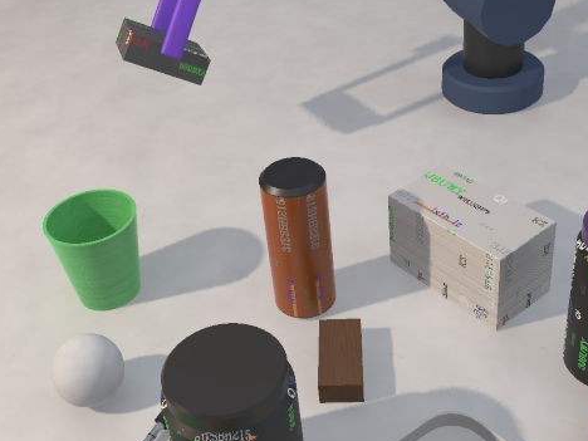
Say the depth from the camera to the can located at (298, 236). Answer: approx. 65.1 centimeters
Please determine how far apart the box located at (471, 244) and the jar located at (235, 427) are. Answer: approx. 25.7 centimeters
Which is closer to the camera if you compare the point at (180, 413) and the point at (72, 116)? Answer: the point at (180, 413)
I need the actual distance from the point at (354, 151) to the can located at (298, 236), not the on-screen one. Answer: approx. 28.0 centimeters
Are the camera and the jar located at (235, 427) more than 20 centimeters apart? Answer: yes
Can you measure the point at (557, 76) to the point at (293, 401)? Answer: approx. 64.8 centimeters
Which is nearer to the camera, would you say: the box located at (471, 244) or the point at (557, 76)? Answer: the box located at (471, 244)
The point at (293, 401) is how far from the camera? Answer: approx. 51.6 centimeters
